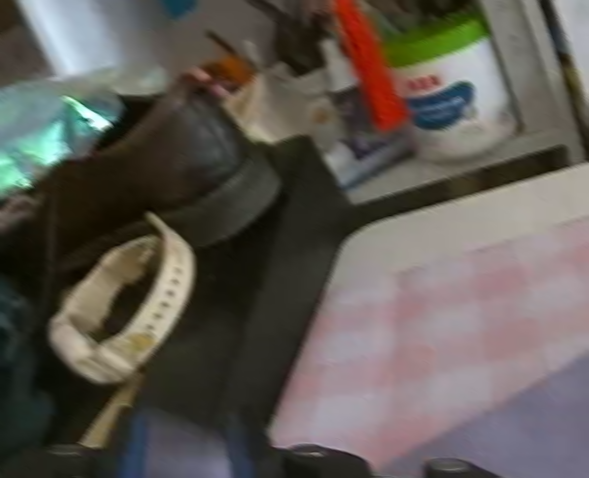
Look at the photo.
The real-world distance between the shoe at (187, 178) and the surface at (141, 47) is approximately three hundred sixty-two millimetres.
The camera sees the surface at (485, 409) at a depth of two hundred forty-one millimetres.
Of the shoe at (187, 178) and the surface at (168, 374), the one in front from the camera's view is the surface at (168, 374).
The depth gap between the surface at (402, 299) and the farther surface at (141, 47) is three hundred twenty-two millimetres.
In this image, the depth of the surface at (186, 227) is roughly three hundred seventy-one millimetres.
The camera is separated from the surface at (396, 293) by three hundred fifty-nine millimetres.
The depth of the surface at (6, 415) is two hundred eighty-two millimetres.
